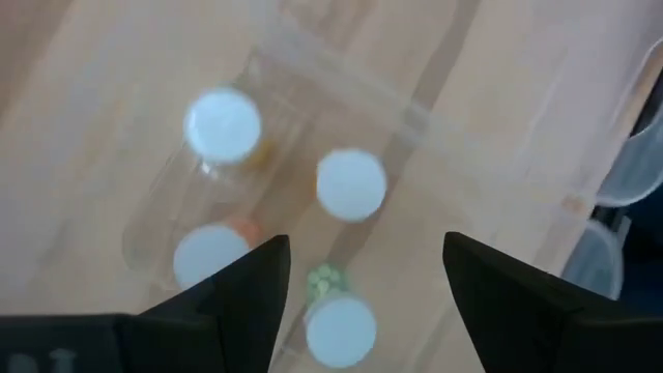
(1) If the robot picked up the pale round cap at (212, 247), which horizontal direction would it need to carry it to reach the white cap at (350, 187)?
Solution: right
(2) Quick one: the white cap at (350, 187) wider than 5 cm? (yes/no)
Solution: no
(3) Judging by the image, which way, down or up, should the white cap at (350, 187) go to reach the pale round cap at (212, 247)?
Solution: down
